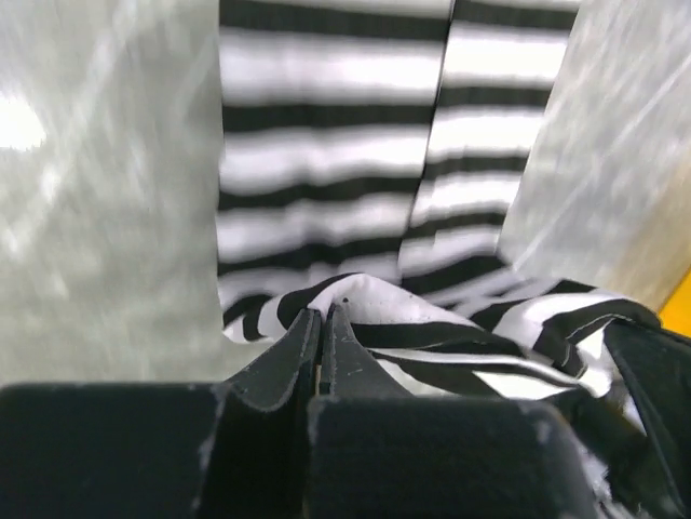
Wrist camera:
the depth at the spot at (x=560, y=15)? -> 22.7 cm
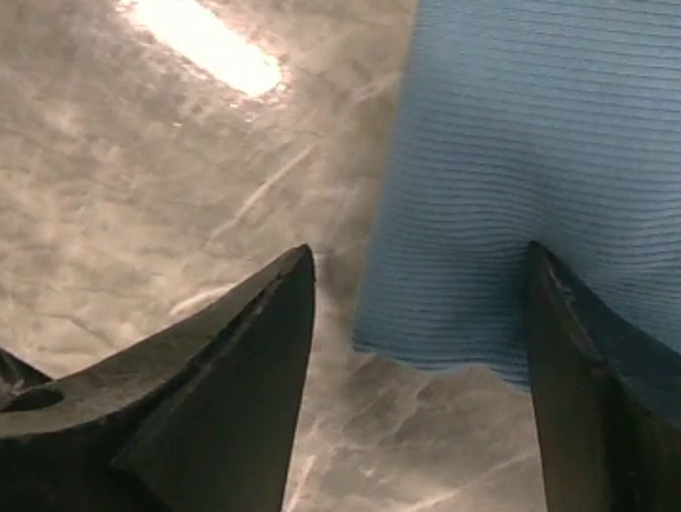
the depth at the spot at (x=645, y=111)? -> 13.9 cm
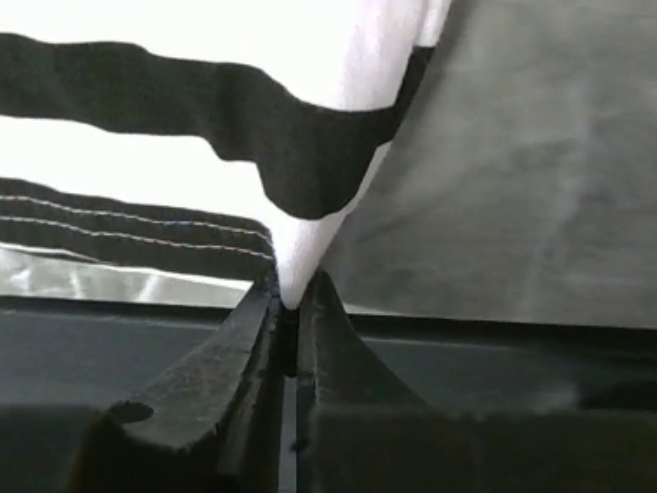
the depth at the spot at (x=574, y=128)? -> 11.1 cm
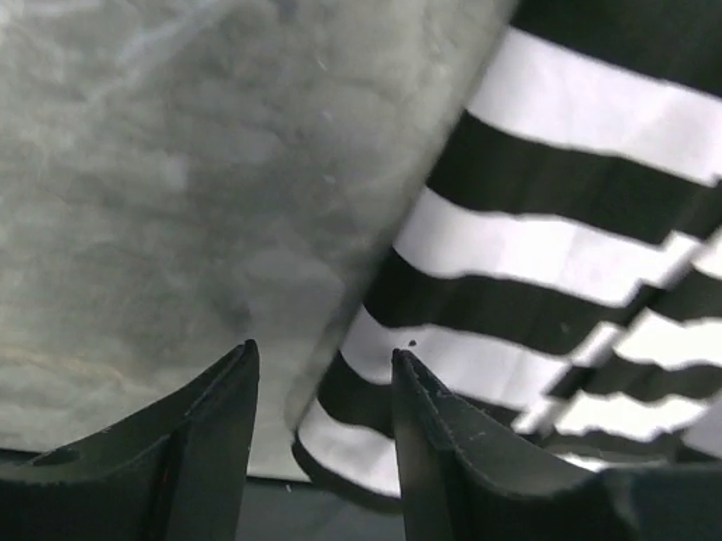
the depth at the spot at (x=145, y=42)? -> 9.9 cm
